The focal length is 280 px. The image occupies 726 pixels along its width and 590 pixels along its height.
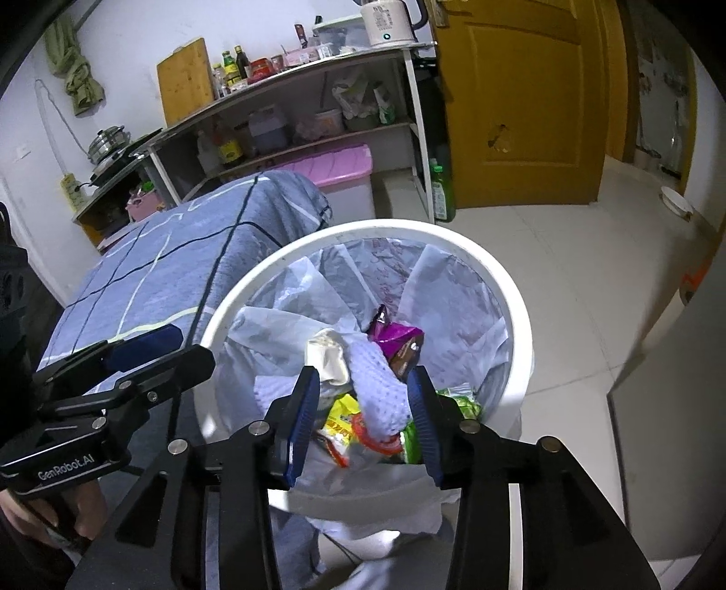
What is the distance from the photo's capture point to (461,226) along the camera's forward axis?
106.4 centimetres

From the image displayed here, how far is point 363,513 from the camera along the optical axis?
0.339 ft

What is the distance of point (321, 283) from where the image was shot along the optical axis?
0.914ft

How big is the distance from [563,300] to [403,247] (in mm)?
778

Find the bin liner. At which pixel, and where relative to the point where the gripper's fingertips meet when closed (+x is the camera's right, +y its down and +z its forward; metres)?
(454, 309), offset (0.084, -0.033, 0.116)

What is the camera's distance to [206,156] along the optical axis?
103.6cm

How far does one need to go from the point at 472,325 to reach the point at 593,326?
75.8cm

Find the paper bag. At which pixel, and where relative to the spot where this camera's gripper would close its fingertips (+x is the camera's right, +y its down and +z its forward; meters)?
[327, 359], offset (-0.028, 0.006, 0.090)

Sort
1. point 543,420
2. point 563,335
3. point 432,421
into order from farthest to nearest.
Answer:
point 563,335 > point 543,420 > point 432,421

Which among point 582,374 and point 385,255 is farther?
point 582,374

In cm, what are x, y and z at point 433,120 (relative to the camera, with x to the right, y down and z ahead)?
(29.0, -73.8, 91.6)

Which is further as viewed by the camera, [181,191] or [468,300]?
[181,191]

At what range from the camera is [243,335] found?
9.22 inches

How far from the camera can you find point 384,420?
190mm

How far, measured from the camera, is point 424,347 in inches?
11.20

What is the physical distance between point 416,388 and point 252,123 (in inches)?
51.21

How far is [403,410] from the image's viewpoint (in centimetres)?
18.6

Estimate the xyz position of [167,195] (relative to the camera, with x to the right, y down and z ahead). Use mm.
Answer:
(-809, -460, 896)

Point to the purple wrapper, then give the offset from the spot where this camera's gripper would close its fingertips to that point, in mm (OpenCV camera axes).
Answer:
(399, 345), offset (39, 4, 153)

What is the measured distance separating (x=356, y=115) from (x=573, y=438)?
1.315m

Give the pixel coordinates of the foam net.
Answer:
[377, 386]

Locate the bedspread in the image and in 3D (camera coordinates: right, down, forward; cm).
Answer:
(173, 272), at (-23.9, -4.1, 29.6)
